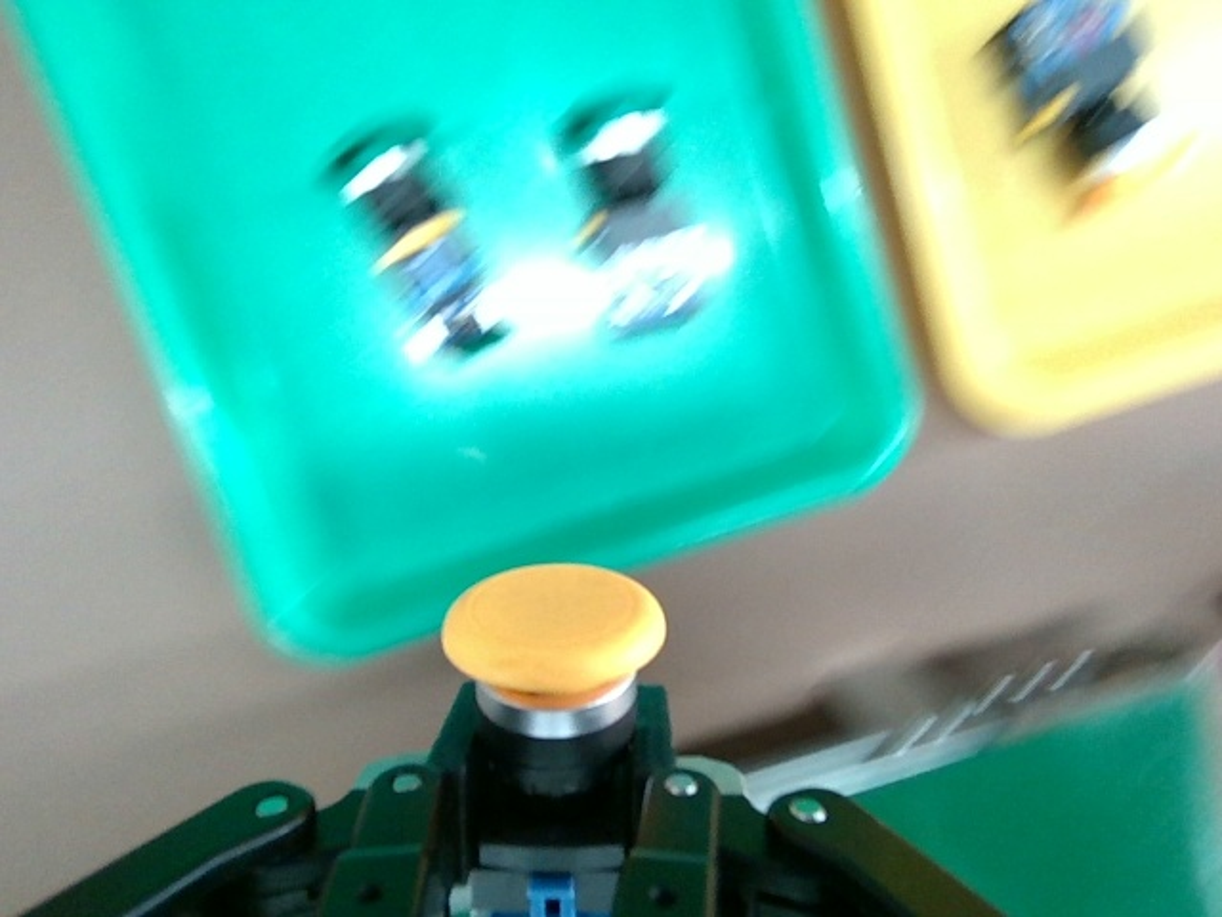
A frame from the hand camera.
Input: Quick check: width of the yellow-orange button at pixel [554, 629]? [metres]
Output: 0.037 metres, roughly.
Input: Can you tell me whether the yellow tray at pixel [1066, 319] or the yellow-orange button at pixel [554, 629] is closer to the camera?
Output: That's the yellow-orange button.
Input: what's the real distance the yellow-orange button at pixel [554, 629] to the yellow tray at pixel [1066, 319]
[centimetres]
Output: Estimated: 27.3 centimetres.
